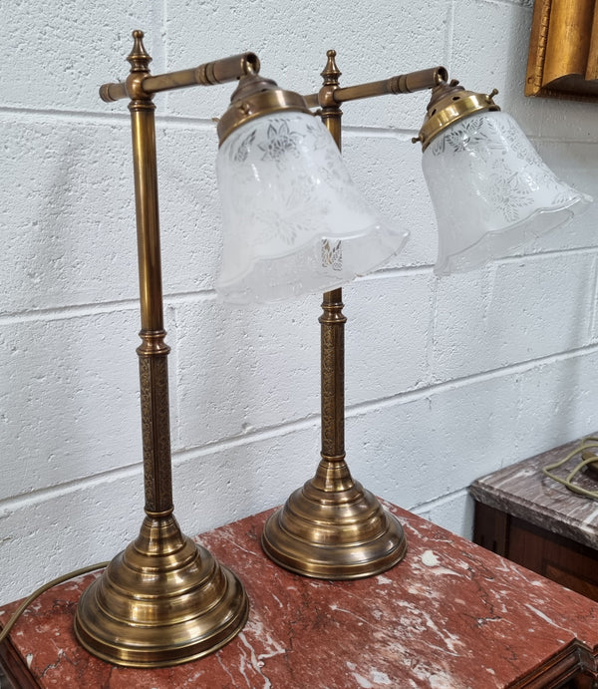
> Work out how far the lamp shade rim at pixel (317, 281) is from the camera's viewpoint. Use m. Reply in plain English.
The depth of the lamp shade rim at pixel (317, 281) is 0.883 metres.
> So which is further, the spot at (223, 507) or the spot at (276, 285)? Reply in plain English.
Comparing how far the spot at (223, 507) and the spot at (276, 285) are from the camera, the farther is the spot at (223, 507).
> Is the etched glass lamp shade at pixel (290, 206) more remote from the camera than the spot at (419, 535)? (Y/N)
N.
